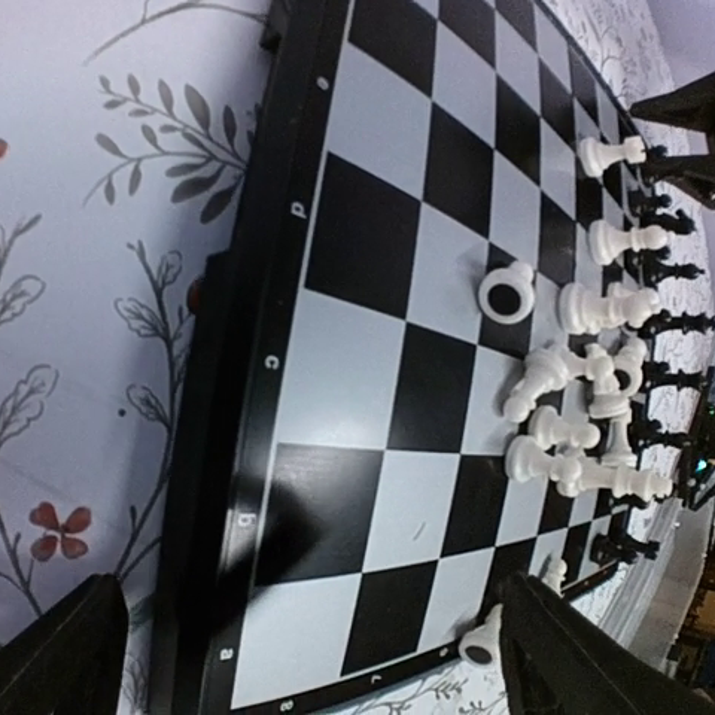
Question: Which way is the board at x=428, y=125 from the fingertips, left or right, and how far?
Options: 3.3 cm to the right | 3.3 cm to the left
Answer: 3.3 cm to the right

Question: Which way is the white pawn at x=598, y=155 from the fingertips, left or right, and how far?
Options: 13.6 cm to the right | 13.6 cm to the left
Answer: 13.6 cm to the right

Question: What's the remaining forward stroke to the board at x=428, y=125?
Options: 4.0 cm | 8.5 cm | 18.4 cm
Answer: 8.5 cm

Question: After a 40 cm push forward along its pointing axis, is the end effector still shy of the white pawn at x=598, y=155?
Options: No | Yes
Answer: No

Question: Which way in the onboard image, up or down, gets the tool pointing at the white pawn at x=598, y=155?
Options: up | down
Answer: up

